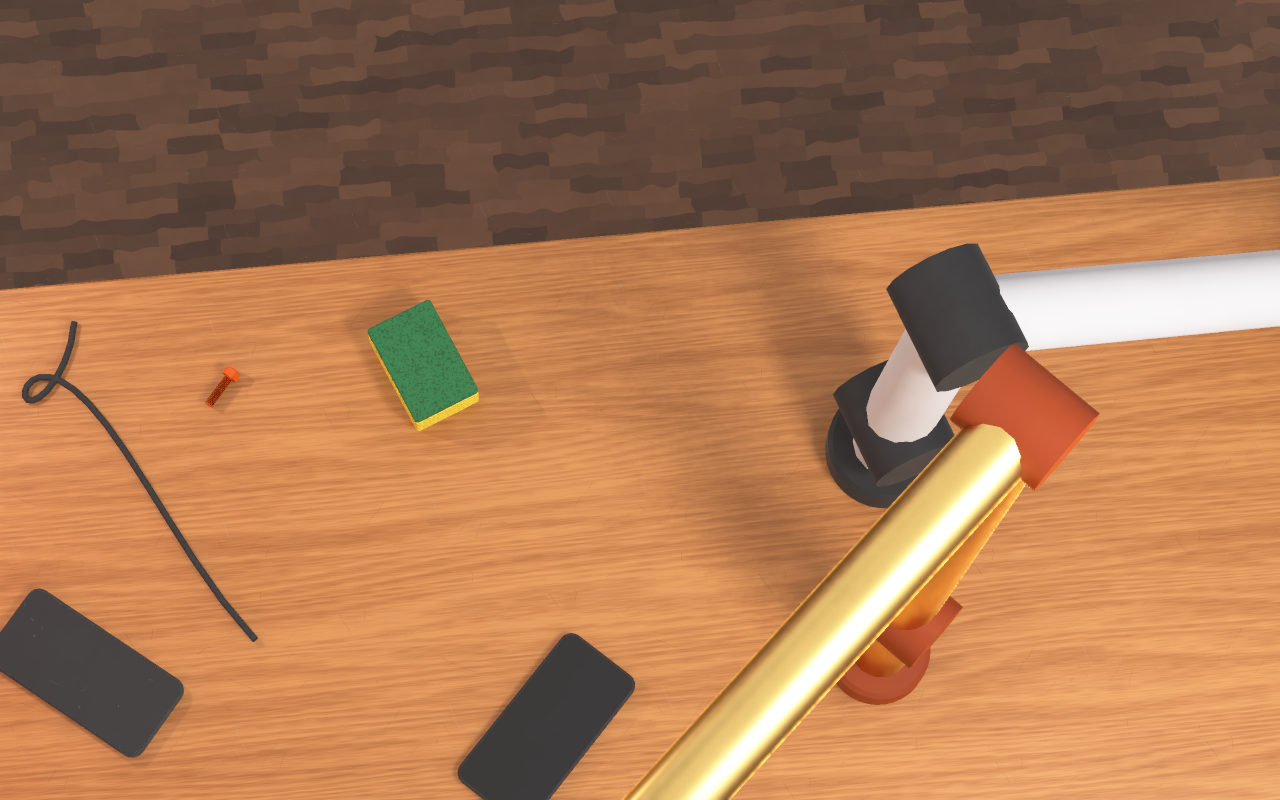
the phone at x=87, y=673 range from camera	2.39 m
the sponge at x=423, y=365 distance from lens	2.44 m
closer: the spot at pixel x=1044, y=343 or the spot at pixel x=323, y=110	the spot at pixel x=1044, y=343
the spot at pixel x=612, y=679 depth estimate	2.40 m
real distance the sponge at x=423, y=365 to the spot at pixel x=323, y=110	1.07 m
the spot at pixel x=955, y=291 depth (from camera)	2.09 m
